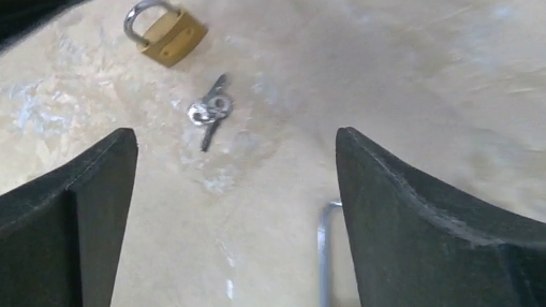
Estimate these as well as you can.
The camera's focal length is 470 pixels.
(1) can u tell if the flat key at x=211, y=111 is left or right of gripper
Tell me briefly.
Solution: Left!
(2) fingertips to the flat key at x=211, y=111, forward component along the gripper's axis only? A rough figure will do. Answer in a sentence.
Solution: That'd be 9 cm.
